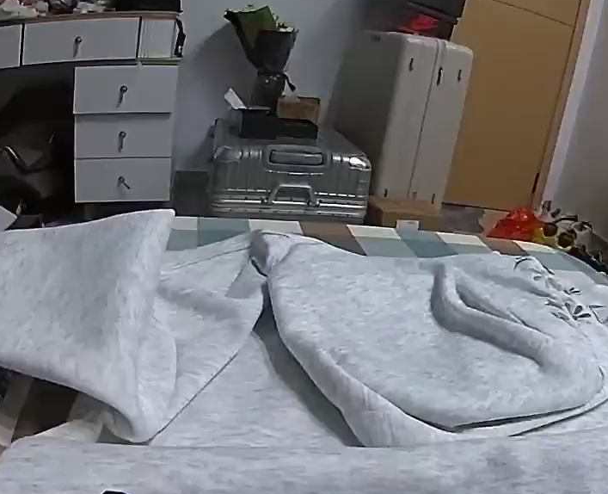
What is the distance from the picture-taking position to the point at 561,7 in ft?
7.356

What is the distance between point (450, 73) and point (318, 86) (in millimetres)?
608

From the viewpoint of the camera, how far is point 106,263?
15.11 inches

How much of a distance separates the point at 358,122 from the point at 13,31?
1.298 meters

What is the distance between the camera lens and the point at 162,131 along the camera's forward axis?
1706 millimetres

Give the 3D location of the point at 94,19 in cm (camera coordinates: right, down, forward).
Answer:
(-67.2, -74.4, 150.6)

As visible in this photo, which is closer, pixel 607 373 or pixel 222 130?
pixel 607 373

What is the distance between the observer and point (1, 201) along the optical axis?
66.64 inches

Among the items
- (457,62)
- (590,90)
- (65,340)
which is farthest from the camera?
(590,90)

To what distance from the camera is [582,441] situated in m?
0.279

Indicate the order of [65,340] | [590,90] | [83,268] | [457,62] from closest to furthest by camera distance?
[65,340], [83,268], [457,62], [590,90]

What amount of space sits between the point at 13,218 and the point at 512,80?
2182mm

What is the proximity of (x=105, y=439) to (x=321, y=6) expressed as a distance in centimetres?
211.1

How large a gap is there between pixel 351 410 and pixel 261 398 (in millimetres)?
66

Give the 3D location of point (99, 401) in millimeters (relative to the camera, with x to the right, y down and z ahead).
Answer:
(-122, 85, 289)

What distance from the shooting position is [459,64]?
179.5 centimetres

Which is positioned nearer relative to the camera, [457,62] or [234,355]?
[234,355]

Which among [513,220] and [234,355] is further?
[513,220]

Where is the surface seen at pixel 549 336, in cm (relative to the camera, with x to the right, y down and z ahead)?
(19.6, 6.7, 39.1)

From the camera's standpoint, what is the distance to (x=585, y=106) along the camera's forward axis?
7.806 feet

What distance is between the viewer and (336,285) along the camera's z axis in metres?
0.459

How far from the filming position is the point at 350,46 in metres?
2.119

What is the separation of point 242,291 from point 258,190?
3.736 feet
